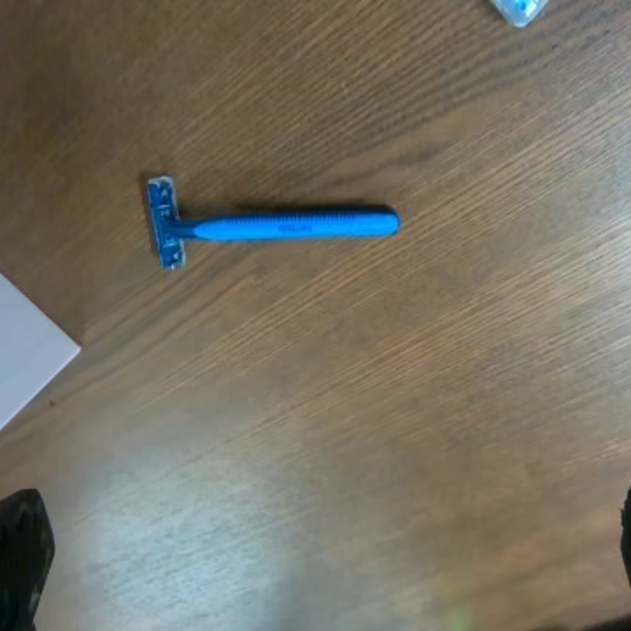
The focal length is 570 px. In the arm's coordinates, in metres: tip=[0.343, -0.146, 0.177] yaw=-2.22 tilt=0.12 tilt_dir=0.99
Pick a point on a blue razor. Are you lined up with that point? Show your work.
Blue razor: at (372, 219)
Spot straight below the gripper: (374, 224)
Offset right in the picture: about -0.001 m
Offset up in the picture: about 0.002 m
Picture right, in the arm's axes = (cos(yaw), sin(yaw)) = (cos(-2.22), sin(-2.22)) = (-0.605, -0.797)
Picture up, in the arm's axes = (-sin(yaw), cos(yaw)) = (0.797, -0.605)
Move = offset right * picture right + offset up * picture up = -0.001 * (-0.605, -0.797) + 0.002 * (0.797, -0.605) = (0.002, 0.000) m
Goal = tip + move = (0.343, -0.146) + (0.002, 0.000) = (0.345, -0.146) m
Distance to move = sqrt(0.002^2 + 0.000^2) = 0.002 m
Lined up (within 0.02 m)? 0.002 < 0.02, so yes
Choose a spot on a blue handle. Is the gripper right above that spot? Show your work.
Blue handle: at (321, 225)
Spot straight below the gripper: (374, 224)
Offset right in the picture: about -0.024 m
Offset up in the picture: about -0.001 m
Picture right, in the arm's axes = (cos(yaw), sin(yaw)) = (cos(-2.22), sin(-2.22)) = (-0.605, -0.797)
Picture up, in the arm's axes = (-sin(yaw), cos(yaw)) = (0.797, -0.605)
Move = offset right * picture right + offset up * picture up = -0.024 * (-0.605, -0.797) + (-0.001) * (0.797, -0.605) = (0.014, 0.020) m
Goal = tip + move = (0.343, -0.146) + (0.014, 0.020) = (0.357, -0.126) m
Distance to move = sqrt(0.014^2 + 0.020^2) = 0.024 m
Lined up (within 0.02 m)? 0.024 >= 0.02, so no
